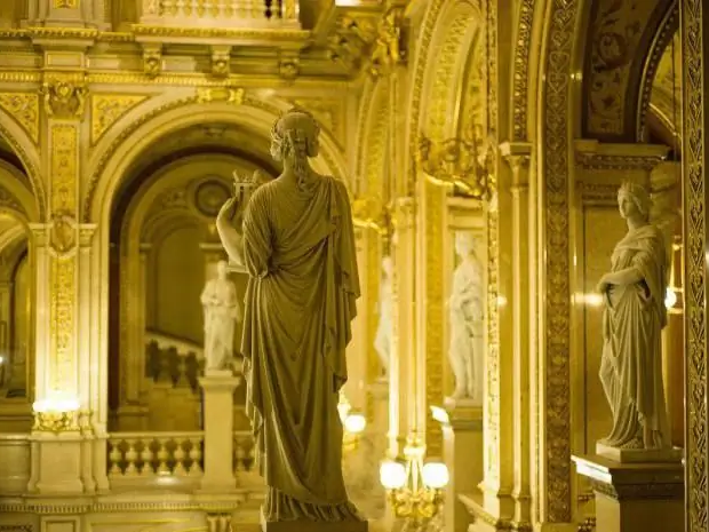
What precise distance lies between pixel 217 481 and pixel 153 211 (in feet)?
25.5

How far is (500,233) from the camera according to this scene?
30.6 feet

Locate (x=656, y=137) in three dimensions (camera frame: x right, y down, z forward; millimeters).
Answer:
(3447, -1459, 15154)

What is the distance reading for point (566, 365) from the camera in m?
8.89

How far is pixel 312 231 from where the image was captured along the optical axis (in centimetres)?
674

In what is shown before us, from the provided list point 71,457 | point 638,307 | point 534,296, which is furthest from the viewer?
point 71,457

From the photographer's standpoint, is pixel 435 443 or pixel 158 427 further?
pixel 158 427

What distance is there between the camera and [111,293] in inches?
819

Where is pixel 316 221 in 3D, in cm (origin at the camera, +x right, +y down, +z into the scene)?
(-19, -23, 675)

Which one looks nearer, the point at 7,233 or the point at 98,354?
the point at 98,354

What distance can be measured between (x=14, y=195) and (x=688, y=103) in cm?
1601

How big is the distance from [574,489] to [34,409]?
863cm

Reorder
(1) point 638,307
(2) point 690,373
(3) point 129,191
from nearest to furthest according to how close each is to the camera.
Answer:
(2) point 690,373 → (1) point 638,307 → (3) point 129,191

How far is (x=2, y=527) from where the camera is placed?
15.5 metres

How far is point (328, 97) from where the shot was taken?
16.6 m

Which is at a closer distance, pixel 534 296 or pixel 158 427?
pixel 534 296

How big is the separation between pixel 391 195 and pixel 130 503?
5.01 meters

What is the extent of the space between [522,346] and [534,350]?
15cm

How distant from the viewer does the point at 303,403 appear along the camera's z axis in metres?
6.76

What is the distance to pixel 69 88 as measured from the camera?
52.1 ft

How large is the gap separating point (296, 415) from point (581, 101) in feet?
11.1

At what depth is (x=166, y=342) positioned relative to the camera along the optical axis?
23.5 metres

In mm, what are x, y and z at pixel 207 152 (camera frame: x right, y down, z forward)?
(-2337, -1800, 21184)
